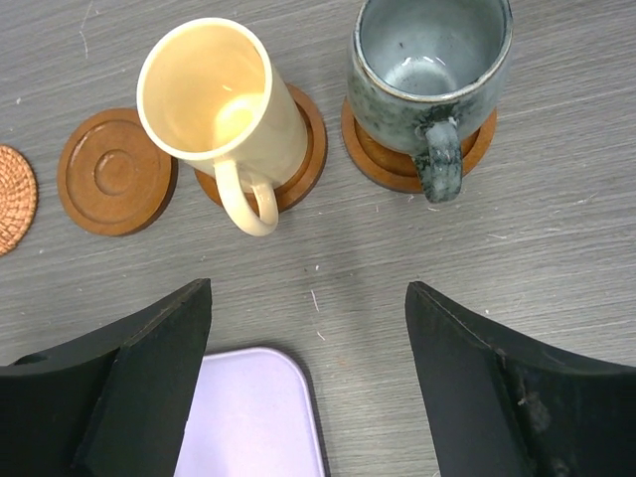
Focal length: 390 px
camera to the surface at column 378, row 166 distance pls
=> approximately 0.281 m
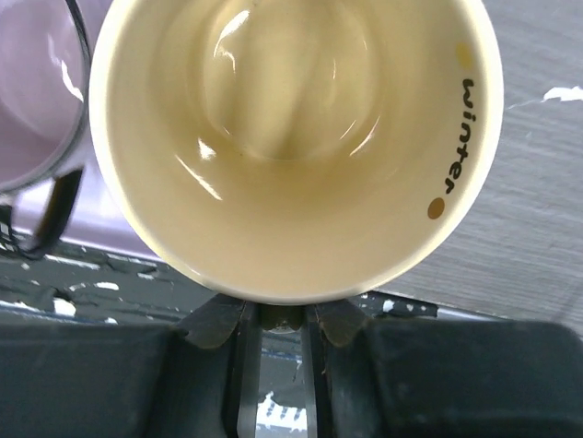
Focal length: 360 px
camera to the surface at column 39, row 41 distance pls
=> approximately 0.172 m
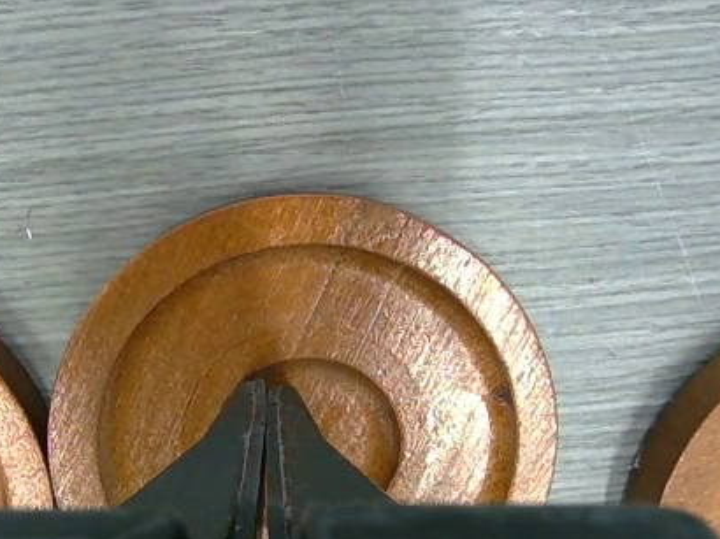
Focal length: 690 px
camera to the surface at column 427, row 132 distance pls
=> approximately 0.149 m
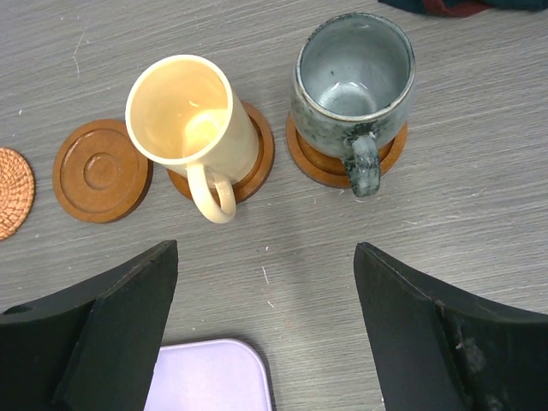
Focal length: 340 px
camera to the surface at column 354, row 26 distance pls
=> approximately 0.239 m
